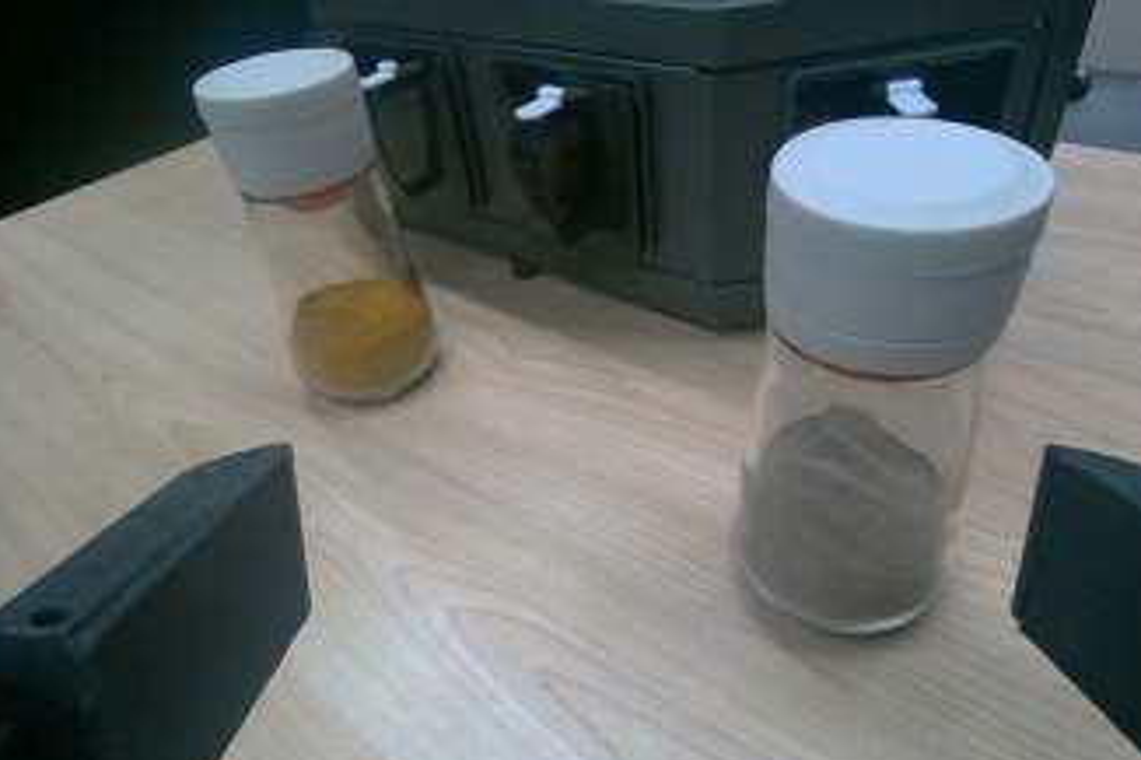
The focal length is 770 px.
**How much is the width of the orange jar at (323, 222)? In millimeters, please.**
53 millimeters, roughly.

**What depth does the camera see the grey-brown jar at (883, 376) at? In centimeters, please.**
I'd estimate 17.0 centimeters.

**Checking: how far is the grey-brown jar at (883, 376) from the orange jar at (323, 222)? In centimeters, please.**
Just about 21.9 centimeters.

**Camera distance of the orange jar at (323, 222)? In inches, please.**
I'd estimate 11.5 inches.

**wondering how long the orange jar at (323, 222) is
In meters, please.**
About 0.143 meters, I think.

